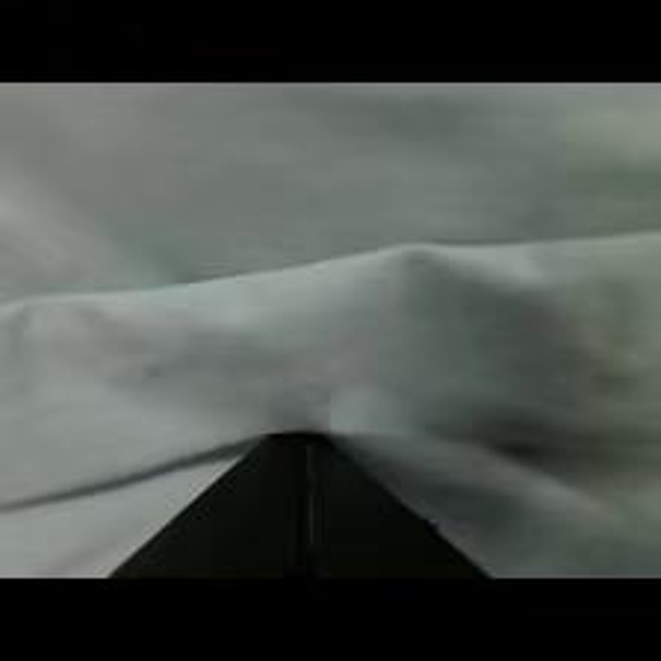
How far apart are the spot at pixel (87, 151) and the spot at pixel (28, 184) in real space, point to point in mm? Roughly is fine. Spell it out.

fifteen millimetres

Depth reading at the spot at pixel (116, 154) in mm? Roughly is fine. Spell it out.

one hundred sixty millimetres

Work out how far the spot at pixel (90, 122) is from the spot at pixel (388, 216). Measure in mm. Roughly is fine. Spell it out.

seventy-two millimetres

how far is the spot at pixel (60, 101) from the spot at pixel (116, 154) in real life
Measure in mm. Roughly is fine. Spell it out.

nineteen millimetres

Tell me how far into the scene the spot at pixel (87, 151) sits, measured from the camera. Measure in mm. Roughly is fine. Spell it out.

one hundred sixty-one millimetres

